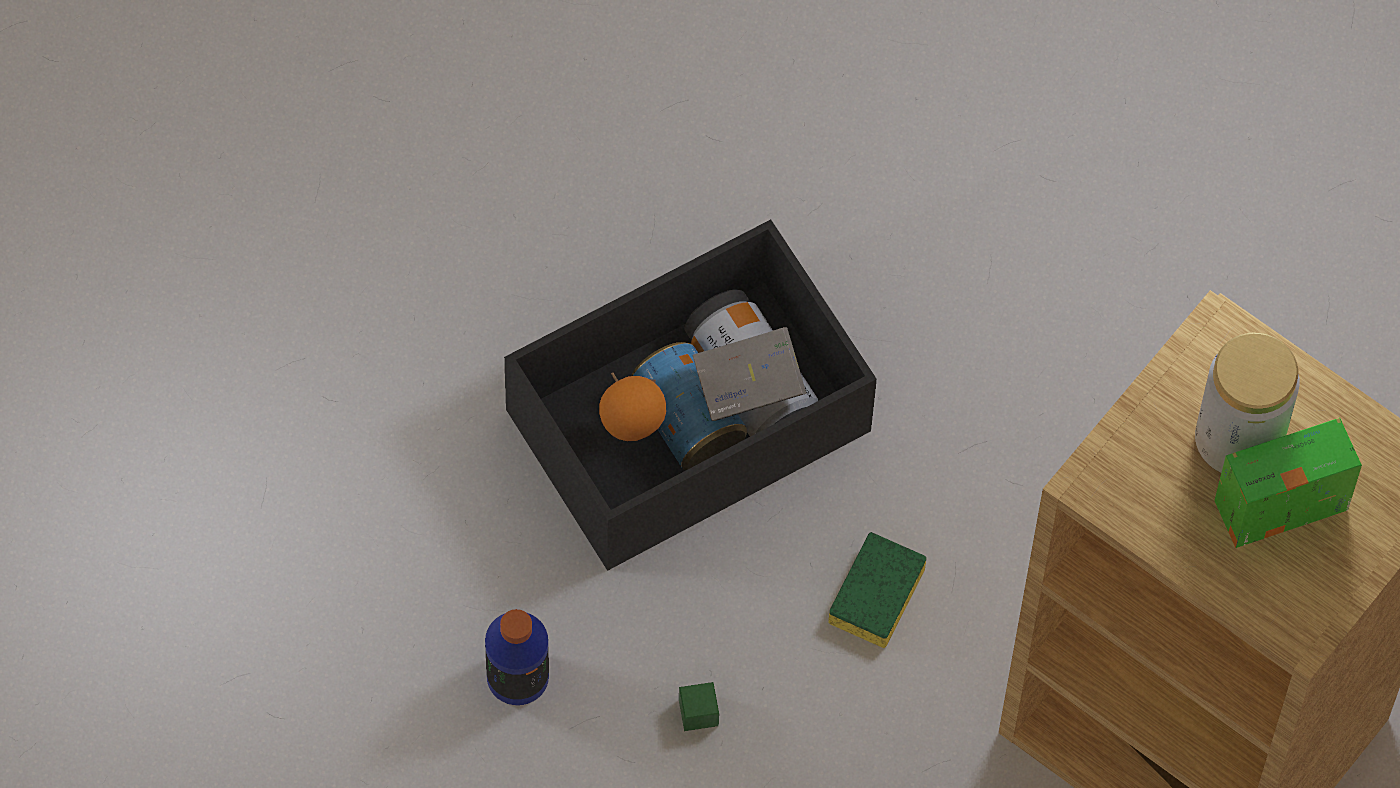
### How far does the jar located at 1246,396 sit from the bottle located at 517,657? Roughly is fine.
3 ft.

### Give me the depth of the bottle located at 517,657. Roughly is fine.
17 ft.

### Is the surface at 114,39 further back in the scene than the box located at 1287,482?
Yep.

### What distance separates the jar located at 1246,396 from the camera? Roughly is fine.
15 ft.

### how far away is the surface at 758,309 from the camera in this shot
Roughly is fine.
18 ft.

### What's the camera's distance to the can located at 688,407? Roughly is fine.
17 ft.

### What's the distance between the box located at 1287,482 and the can located at 688,407? Roughly is fine.
3 ft.

### What's the depth of the surface at 414,141 in this frame? Roughly is fine.
18 ft.

